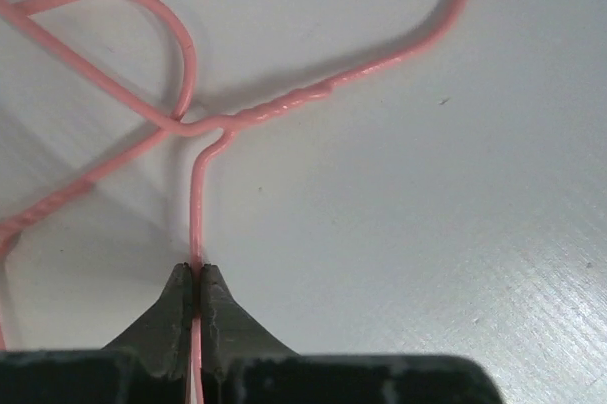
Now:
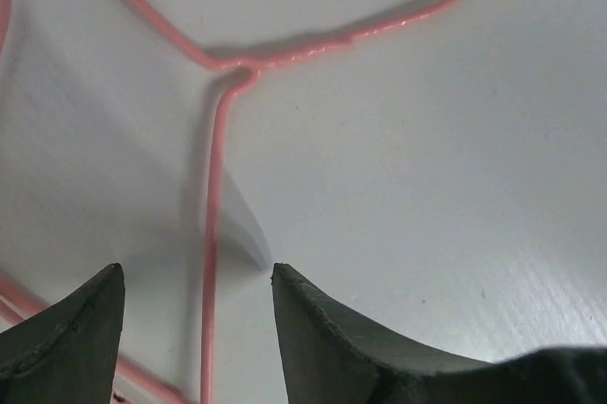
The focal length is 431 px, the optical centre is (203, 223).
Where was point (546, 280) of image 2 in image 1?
hidden
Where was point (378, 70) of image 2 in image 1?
[135, 198]
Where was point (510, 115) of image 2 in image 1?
[290, 210]
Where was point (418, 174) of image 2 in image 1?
hidden
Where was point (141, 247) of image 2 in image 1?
out of view
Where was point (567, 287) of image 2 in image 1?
hidden
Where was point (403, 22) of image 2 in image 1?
[146, 147]
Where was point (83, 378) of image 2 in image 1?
on the gripper
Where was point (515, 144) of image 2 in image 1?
[304, 237]
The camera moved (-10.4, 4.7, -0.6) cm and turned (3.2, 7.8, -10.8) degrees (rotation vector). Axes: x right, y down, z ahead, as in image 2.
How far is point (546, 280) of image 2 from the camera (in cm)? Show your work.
In image 1: hidden, so can't triangulate
Estimated depth ≈ 16.7 cm
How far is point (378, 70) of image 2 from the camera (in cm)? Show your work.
In image 1: (135, 198)
Lens distortion: small
With the camera's turn undone = (135, 198) rotated by (-3.2, -7.8, 10.8) degrees = (78, 203)
Shift in x = 78 - 378 = -300 px
Pixels from centre = 78 - 203 = -125 px
Depth = (focal length × move right - pixels from centre × move ahead) / shift = (431 × (-10.4) - (-125) × (-0.6)) / (-300) = (-4482.4 - 75) / (-300) = -4557.4 / (-300) = 15.2 cm
